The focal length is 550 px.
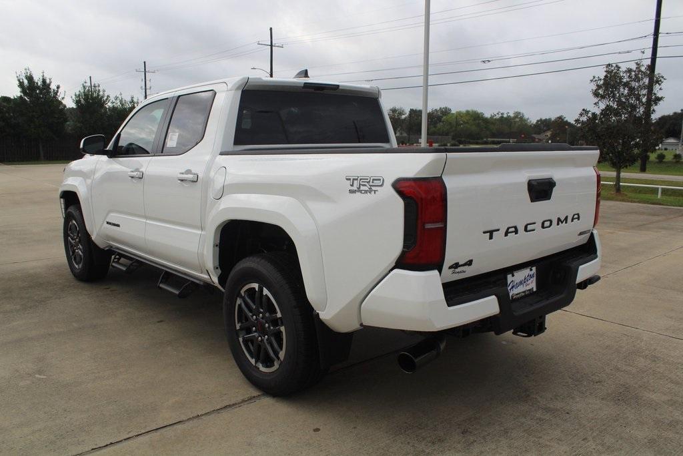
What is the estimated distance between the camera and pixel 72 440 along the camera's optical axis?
2855 millimetres

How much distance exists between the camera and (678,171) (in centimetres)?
3309

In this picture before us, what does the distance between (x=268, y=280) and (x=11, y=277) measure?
4485 mm

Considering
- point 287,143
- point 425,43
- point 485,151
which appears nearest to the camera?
point 485,151

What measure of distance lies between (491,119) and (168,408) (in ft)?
46.7

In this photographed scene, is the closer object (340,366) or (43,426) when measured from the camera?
(43,426)

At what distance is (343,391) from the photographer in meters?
3.45

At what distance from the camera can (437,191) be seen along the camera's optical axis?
252 cm

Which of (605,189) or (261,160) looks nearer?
(261,160)

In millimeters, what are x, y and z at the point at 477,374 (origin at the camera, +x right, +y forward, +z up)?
(923, 3711, -998)

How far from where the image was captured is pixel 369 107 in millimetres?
4754

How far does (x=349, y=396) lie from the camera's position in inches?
133

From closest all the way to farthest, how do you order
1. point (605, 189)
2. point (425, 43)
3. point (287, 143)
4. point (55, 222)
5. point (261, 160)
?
point (261, 160) < point (287, 143) < point (55, 222) < point (605, 189) < point (425, 43)

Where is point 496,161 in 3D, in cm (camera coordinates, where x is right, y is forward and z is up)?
(80, 281, 34)

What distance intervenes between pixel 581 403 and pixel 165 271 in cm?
322

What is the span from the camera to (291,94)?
4.21 metres

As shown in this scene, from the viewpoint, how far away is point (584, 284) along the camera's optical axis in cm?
361

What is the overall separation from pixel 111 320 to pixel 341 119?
2.62m

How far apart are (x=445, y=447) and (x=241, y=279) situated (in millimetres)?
1531

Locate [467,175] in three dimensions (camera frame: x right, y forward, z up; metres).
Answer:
(0.62, 2.68, 0.26)

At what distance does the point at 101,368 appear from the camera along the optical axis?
373 centimetres

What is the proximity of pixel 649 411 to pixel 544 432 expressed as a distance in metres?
0.75

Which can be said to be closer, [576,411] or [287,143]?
[576,411]
